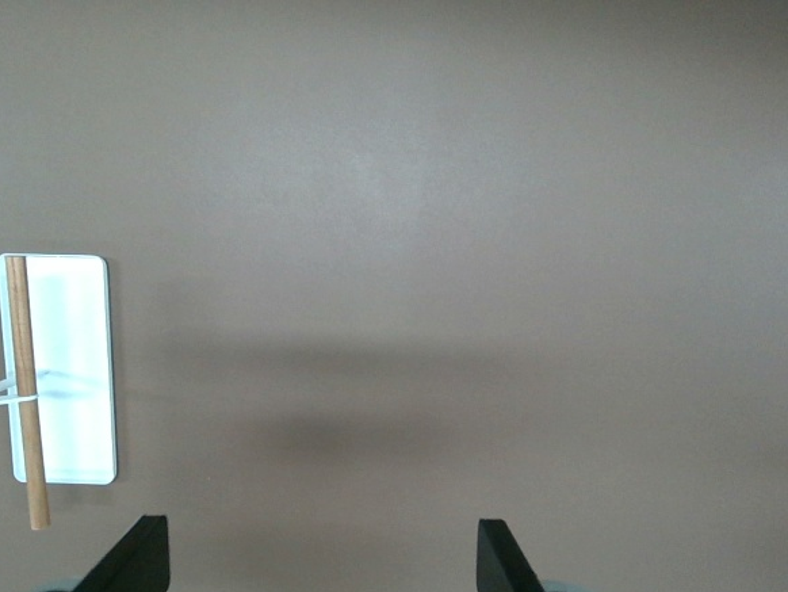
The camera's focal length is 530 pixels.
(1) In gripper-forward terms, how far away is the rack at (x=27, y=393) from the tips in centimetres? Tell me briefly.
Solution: It's 27.7 cm.
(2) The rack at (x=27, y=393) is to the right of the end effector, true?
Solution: no
